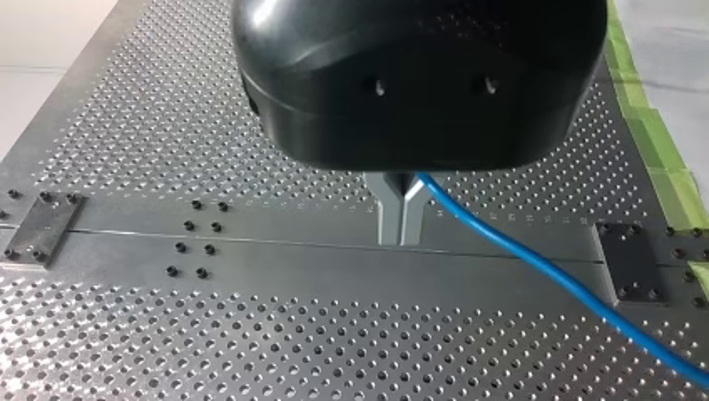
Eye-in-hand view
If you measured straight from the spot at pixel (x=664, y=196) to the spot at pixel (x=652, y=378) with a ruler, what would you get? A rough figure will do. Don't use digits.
Twenty-four centimetres

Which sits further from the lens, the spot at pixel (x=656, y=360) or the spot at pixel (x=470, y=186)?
The spot at pixel (x=470, y=186)

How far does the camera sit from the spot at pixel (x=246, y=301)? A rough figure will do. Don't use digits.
Fifty centimetres

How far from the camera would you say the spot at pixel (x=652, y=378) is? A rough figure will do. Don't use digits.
Forty-six centimetres

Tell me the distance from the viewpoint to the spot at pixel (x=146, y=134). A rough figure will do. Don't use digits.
Sixty-five centimetres

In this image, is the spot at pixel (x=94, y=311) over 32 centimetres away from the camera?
Yes

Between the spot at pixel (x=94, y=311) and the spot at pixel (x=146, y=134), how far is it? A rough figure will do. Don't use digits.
Twenty-six centimetres

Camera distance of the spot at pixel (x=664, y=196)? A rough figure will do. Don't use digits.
Fifty-nine centimetres

